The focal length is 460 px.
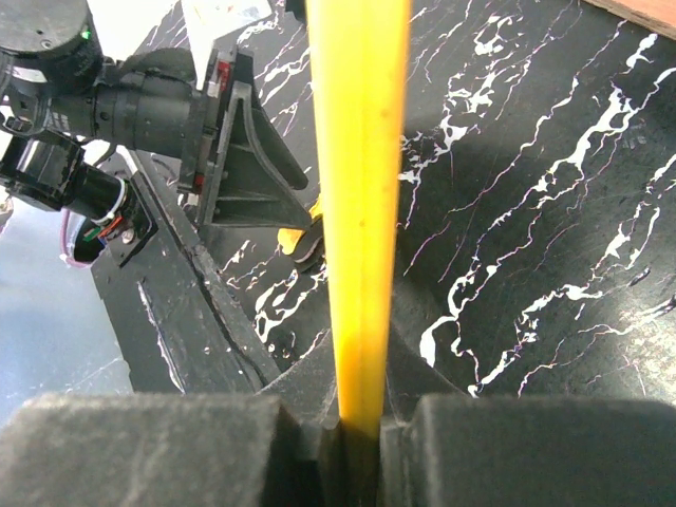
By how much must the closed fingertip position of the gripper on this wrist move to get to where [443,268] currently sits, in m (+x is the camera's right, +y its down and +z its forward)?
(0.075, -0.008, 0.184)

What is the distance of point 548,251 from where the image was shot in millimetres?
294

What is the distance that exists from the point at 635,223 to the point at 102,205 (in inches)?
22.36

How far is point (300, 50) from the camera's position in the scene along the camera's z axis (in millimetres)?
522

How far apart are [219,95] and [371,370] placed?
26.7 cm

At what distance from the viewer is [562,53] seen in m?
0.338

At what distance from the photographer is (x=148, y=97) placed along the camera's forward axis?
0.305 m

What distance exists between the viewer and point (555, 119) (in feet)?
1.060

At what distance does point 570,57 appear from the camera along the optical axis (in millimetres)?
333

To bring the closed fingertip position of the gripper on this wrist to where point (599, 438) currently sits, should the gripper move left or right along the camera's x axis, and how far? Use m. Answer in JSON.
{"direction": "right", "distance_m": 0.016}

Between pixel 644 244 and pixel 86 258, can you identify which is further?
pixel 86 258

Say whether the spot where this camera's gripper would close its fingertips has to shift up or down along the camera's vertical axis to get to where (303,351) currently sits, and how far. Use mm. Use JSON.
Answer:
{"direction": "down", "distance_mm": 61}

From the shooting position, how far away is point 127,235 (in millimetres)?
579

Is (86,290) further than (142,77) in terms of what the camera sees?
Yes

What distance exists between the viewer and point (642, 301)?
0.255 metres

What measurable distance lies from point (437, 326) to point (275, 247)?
184 millimetres

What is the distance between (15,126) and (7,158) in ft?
0.750

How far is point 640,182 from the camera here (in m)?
0.277

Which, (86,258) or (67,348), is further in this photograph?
(86,258)

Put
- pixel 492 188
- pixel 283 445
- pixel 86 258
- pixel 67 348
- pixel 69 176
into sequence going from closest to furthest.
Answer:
pixel 283 445 → pixel 492 188 → pixel 69 176 → pixel 67 348 → pixel 86 258

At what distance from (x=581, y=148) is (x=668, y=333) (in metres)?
0.135

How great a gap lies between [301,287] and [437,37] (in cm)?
25.9

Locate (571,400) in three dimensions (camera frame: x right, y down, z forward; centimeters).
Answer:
(1.8, 1.1, 3.3)

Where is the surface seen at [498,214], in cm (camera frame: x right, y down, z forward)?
(11.6, -2.8, 32.3)

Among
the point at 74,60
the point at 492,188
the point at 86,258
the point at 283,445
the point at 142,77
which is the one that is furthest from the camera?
the point at 86,258

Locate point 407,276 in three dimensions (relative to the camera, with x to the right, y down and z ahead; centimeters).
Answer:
(5.3, 1.7, 34.8)

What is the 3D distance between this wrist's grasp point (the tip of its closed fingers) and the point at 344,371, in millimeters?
75
